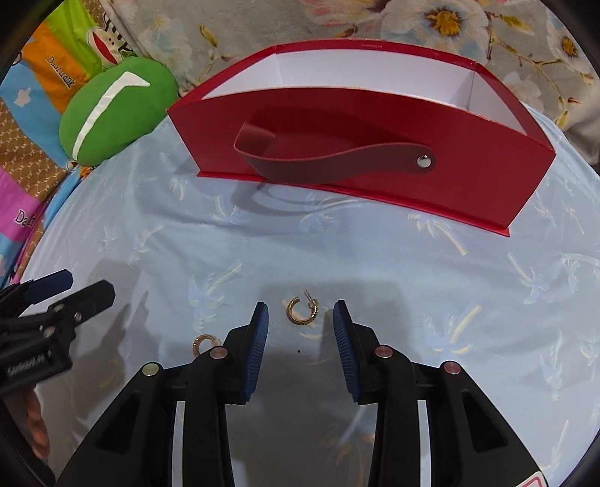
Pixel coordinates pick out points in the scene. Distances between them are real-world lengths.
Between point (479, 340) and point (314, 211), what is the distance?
15.2 centimetres

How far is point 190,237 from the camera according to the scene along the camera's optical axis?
0.185 metres

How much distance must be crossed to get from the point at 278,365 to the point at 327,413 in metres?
0.039

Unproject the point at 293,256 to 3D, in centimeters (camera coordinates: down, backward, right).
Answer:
(0.3, -15.9, -0.5)

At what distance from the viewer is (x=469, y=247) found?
0.143 m

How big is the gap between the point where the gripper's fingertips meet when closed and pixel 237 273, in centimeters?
5.7

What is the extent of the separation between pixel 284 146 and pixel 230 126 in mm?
51

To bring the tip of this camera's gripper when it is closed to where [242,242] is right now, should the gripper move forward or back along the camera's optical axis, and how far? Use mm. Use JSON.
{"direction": "forward", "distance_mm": 44}

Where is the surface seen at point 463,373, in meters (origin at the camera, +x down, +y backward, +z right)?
(0.044, -0.060, 0.058)

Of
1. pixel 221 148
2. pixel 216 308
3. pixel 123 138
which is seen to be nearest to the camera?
pixel 216 308

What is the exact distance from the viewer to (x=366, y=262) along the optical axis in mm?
149

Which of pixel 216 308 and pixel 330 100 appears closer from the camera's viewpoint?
pixel 330 100

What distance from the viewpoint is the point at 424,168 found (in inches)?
5.40

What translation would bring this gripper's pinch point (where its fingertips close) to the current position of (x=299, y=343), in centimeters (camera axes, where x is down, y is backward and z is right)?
(1.5, 0.5, -0.2)

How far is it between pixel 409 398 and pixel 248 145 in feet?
0.565

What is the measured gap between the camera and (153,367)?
2.53 inches

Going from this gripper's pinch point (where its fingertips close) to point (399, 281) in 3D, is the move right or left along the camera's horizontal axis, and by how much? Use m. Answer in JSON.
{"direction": "right", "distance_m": 0.061}

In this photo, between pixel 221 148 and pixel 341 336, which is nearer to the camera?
pixel 341 336

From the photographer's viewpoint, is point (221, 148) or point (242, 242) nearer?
point (242, 242)

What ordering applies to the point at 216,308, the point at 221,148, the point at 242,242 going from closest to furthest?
the point at 216,308 → the point at 242,242 → the point at 221,148

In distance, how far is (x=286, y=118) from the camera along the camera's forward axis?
0.147 meters

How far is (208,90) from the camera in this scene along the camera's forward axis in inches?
8.04

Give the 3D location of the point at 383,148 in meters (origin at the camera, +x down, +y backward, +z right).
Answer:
(-0.065, -0.129, 0.051)

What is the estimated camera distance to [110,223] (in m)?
0.226

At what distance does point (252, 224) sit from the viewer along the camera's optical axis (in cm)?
18.2

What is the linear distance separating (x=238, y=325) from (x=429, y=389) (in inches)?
4.36

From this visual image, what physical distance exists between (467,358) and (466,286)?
1.96 inches
